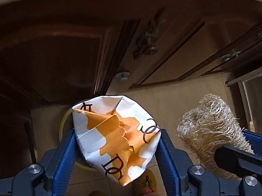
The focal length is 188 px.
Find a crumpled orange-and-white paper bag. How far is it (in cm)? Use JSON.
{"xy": [117, 139], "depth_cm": 10.3}
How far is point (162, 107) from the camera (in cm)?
89.6
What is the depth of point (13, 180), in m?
0.065
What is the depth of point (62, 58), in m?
0.326
